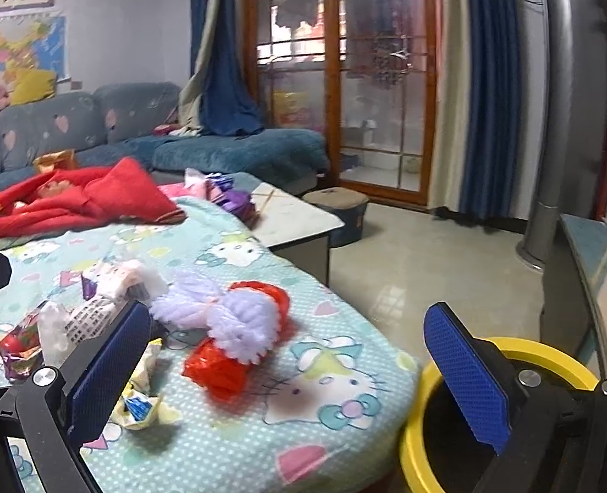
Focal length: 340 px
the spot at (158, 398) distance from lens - 24cm
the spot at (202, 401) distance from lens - 24cm
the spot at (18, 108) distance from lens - 169cm
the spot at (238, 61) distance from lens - 246cm
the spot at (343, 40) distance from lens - 219cm
